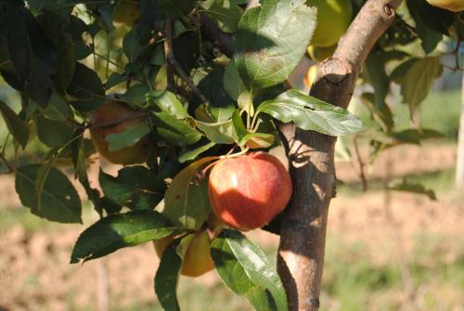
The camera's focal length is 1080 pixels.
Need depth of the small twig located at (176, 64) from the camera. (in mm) 1018
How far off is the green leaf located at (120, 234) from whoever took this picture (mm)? 946
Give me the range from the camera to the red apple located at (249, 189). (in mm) 939
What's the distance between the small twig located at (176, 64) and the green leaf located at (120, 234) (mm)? 177
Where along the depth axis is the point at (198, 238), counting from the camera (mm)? 1037
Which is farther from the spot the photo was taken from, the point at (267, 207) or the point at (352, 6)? point at (352, 6)
